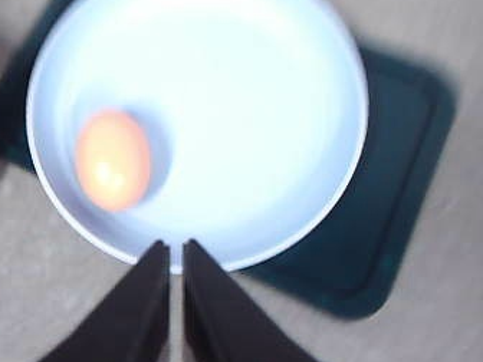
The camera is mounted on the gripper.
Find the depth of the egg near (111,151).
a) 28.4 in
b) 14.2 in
b
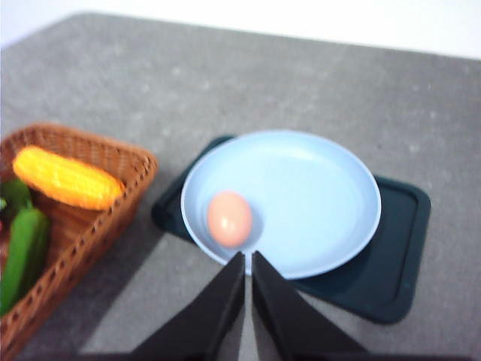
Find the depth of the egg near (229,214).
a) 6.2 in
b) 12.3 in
b
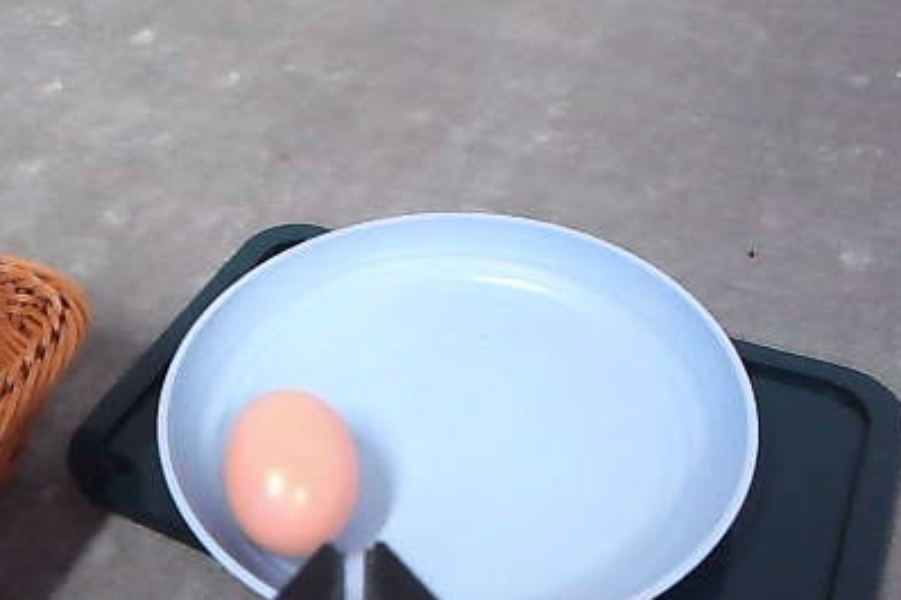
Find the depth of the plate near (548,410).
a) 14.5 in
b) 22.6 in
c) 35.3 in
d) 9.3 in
a
